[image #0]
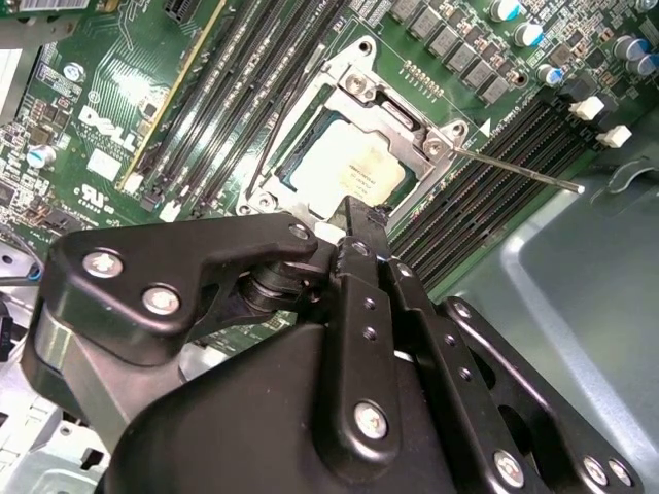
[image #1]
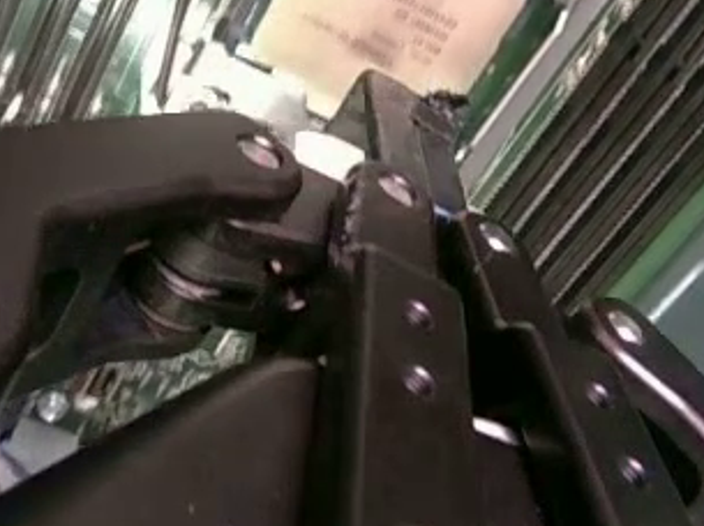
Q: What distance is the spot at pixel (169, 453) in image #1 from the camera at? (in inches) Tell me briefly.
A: 2.8 in, roughly.
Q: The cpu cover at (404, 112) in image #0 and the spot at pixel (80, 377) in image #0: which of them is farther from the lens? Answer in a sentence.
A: The cpu cover at (404, 112) in image #0 is the more distant one.
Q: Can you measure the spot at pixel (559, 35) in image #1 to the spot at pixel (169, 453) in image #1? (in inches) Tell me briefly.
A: About 5.3 in apart.
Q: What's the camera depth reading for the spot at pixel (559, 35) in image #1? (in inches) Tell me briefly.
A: 7.0 in.
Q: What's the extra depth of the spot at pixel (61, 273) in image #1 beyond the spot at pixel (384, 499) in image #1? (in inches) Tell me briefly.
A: 0.9 in farther.
